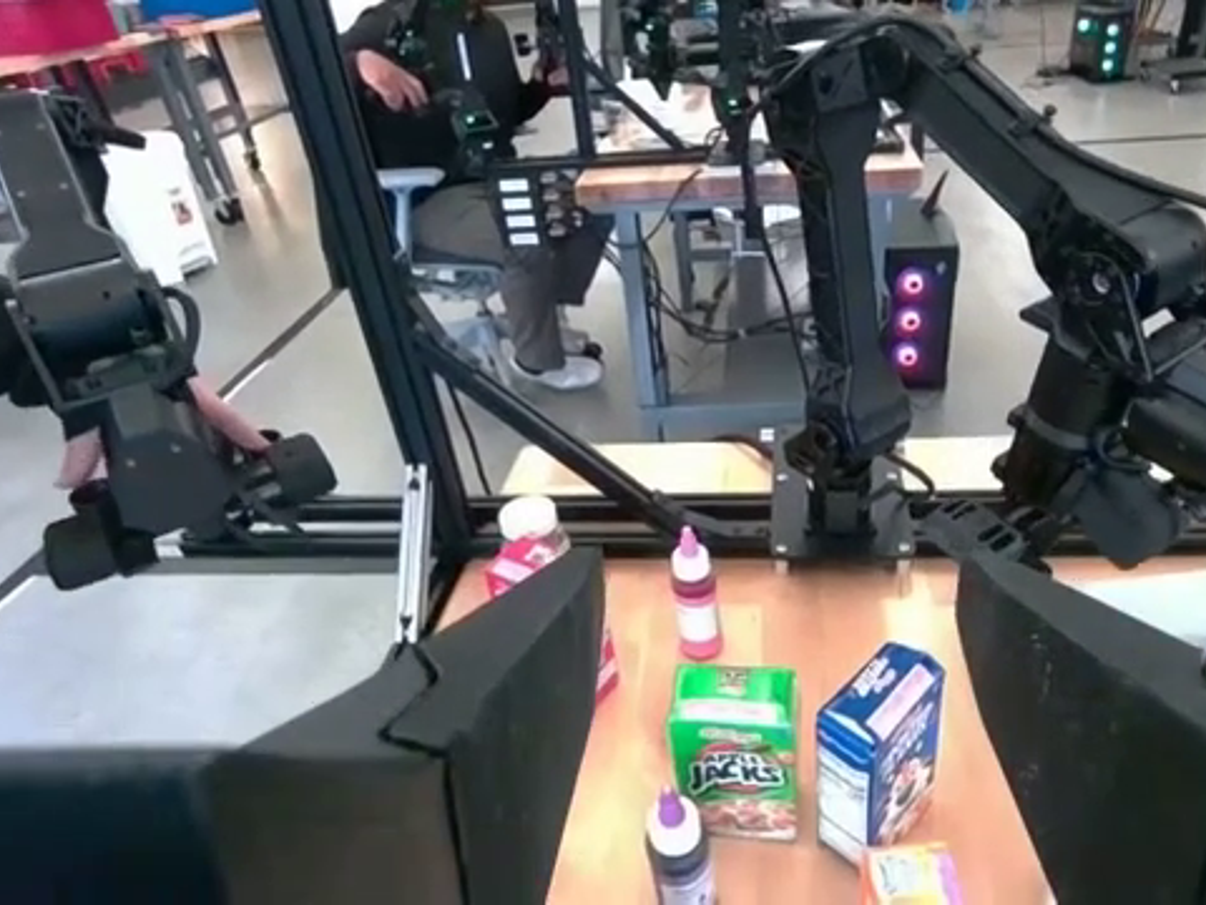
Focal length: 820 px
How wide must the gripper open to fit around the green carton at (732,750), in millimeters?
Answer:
72 millimeters
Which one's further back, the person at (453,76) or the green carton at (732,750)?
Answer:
the person
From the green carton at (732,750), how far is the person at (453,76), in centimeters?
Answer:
182.6 centimeters
